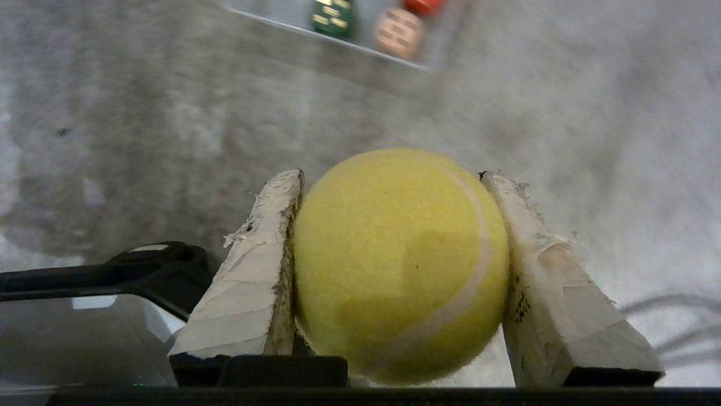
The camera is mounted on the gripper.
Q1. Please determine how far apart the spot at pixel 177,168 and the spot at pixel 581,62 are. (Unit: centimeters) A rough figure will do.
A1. Around 59 centimeters.

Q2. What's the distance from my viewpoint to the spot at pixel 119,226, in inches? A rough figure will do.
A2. Around 22 inches.

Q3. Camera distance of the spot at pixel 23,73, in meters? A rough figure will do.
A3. Around 0.52 meters.

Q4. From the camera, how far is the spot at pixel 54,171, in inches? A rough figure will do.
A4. Around 22 inches.

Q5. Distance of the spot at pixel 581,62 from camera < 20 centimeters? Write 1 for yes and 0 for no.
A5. 0

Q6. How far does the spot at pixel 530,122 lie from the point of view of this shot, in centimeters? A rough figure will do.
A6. Around 50 centimeters.

